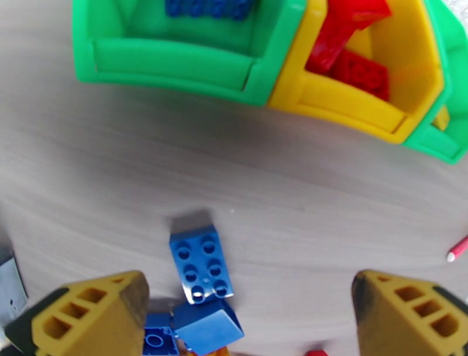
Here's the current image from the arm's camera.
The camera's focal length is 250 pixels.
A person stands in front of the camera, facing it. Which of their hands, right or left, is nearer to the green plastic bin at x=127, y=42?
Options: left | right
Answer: right
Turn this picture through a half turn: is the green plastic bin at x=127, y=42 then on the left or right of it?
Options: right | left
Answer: right
